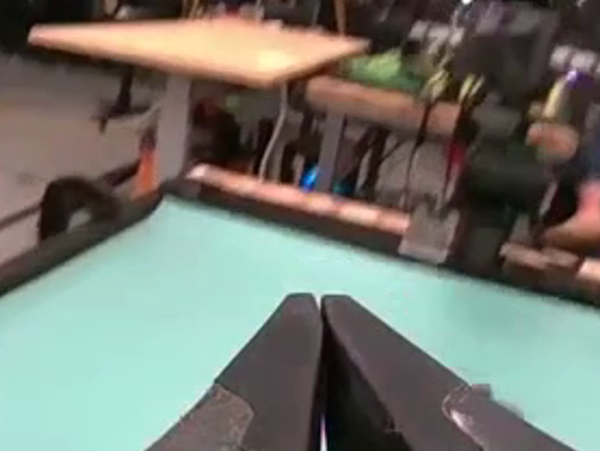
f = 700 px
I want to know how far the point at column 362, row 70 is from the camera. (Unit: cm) That's 221.0 cm.
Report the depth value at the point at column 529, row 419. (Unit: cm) Looks like 57.3 cm.
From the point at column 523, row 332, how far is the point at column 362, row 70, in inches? It comes to 62.9 in.
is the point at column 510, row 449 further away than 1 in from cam Yes
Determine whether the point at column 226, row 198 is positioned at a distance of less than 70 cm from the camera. No
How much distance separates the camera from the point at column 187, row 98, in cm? Approximately 208.1 cm.
